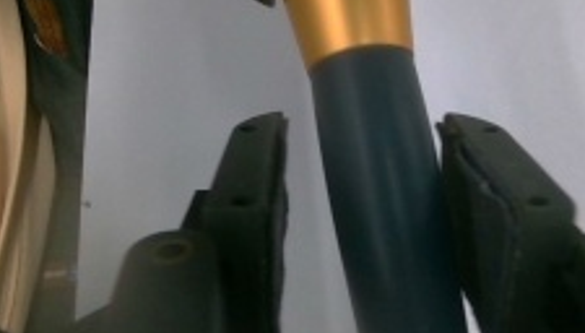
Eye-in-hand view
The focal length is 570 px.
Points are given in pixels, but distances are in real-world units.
[INFO] d(the point at 87,199, the point at 115,206): 1 cm
[INFO] nearer item, the point at 539,120 vs the point at 432,217: The point at 432,217
[INFO] depth order the point at 115,206 vs the point at 61,120 - farther: The point at 61,120
[INFO] Distance (the point at 432,217, the point at 552,100): 12 cm
[INFO] est. distance the point at 97,175 to the point at 539,120: 14 cm
[INFO] camera range to the point at 97,175: 19 cm
